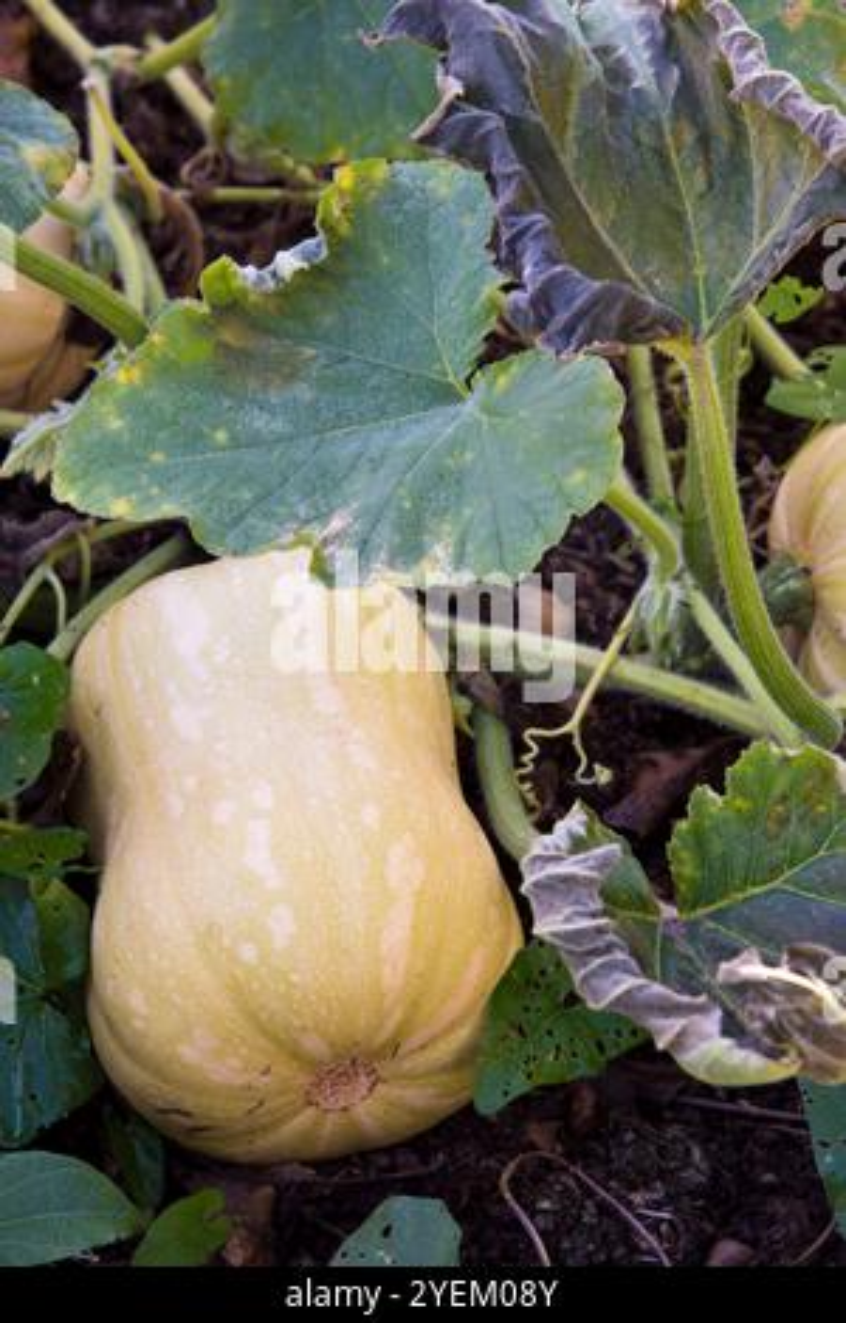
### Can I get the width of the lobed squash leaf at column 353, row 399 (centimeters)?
~18.8 cm

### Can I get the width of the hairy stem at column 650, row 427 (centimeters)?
~1.1 cm

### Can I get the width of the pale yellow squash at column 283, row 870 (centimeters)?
~13.9 cm

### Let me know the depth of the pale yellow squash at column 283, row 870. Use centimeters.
~120.9 cm

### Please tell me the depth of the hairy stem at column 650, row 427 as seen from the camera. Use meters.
~1.423 m

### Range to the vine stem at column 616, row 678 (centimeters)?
~131.2 cm

